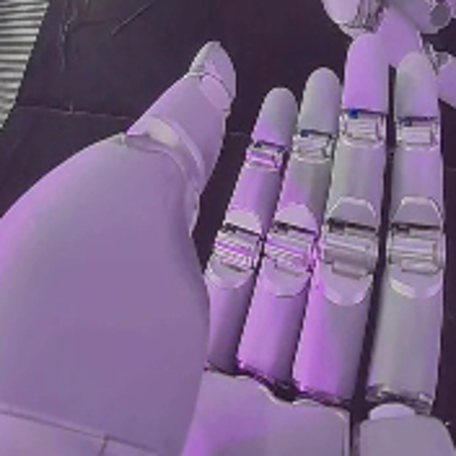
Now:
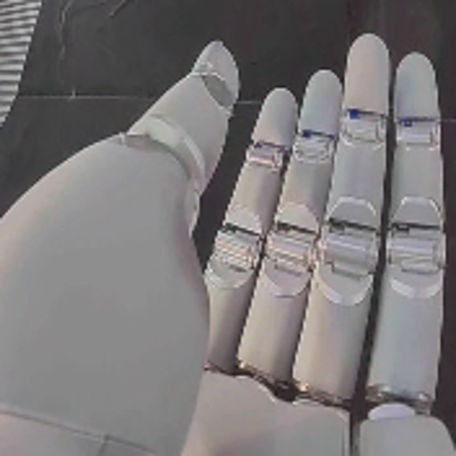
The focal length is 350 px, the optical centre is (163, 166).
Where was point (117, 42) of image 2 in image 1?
[117, 62]
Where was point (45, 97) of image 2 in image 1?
[43, 109]
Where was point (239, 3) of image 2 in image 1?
[240, 35]
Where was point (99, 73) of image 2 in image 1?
[98, 91]
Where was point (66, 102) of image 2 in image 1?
[63, 116]
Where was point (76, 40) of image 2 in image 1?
[76, 55]
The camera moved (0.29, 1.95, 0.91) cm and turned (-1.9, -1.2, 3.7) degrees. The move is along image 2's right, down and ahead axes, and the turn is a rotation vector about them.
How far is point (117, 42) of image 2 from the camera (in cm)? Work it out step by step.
Same point in image 1: (117, 62)
Lens distortion: too large to triangulate
Depth by eye ≈ 101.5 cm
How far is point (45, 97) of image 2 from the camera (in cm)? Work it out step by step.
Same point in image 1: (43, 109)
Lens distortion: too large to triangulate
Depth by eye ≈ 109.7 cm
